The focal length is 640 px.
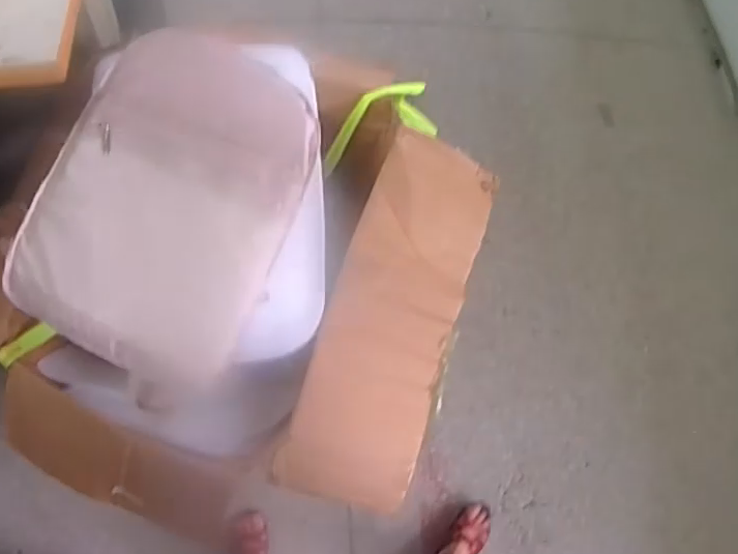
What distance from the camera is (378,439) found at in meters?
0.866

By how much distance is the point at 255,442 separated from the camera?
2.985ft

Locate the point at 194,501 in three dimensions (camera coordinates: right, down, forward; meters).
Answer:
(-0.247, 0.326, 0.854)

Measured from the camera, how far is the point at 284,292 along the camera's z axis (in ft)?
2.173

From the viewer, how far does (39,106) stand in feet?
3.854

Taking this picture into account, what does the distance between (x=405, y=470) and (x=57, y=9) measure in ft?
2.469

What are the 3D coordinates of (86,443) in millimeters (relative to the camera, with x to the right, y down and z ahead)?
(-396, 240, 816)

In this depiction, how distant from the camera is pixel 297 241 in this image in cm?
66.6

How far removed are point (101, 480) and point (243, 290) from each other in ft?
1.441

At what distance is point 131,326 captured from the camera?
630 millimetres

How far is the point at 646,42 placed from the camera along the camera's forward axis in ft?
5.294

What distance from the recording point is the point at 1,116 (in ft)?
3.830

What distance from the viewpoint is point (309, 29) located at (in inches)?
59.25

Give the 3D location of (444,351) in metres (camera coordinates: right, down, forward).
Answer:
(0.113, 0.111, 0.937)

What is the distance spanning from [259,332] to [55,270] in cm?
23.4
